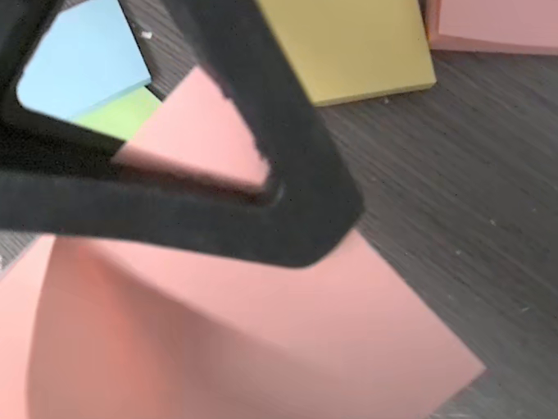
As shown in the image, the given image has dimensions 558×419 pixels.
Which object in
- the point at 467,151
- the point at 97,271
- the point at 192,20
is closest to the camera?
the point at 192,20

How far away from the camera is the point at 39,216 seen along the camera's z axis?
7.5cm

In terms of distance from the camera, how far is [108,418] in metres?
0.100

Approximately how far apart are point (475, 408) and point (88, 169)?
0.236 m

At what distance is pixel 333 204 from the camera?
0.096 metres

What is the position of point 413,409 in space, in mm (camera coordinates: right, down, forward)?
(24, 36, 119)

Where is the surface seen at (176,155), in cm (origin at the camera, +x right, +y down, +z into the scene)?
(-1.7, -0.8, 8.8)

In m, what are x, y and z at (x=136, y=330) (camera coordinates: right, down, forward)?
(-0.026, 0.020, 0.098)

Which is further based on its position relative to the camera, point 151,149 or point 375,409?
point 375,409

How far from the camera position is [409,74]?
10.68 inches

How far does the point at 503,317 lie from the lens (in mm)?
276

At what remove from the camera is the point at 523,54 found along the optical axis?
286 mm

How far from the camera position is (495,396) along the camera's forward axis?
27.3 centimetres

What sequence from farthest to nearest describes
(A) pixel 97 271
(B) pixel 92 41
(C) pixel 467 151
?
(C) pixel 467 151, (B) pixel 92 41, (A) pixel 97 271

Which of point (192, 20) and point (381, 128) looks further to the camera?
point (381, 128)

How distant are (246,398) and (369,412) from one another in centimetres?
2.4

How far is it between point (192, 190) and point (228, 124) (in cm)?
1.1

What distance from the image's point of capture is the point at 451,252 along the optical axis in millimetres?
277

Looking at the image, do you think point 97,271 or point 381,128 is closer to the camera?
point 97,271

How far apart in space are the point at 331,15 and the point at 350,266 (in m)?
0.190

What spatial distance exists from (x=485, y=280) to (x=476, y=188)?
38 millimetres

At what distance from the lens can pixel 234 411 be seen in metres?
0.110
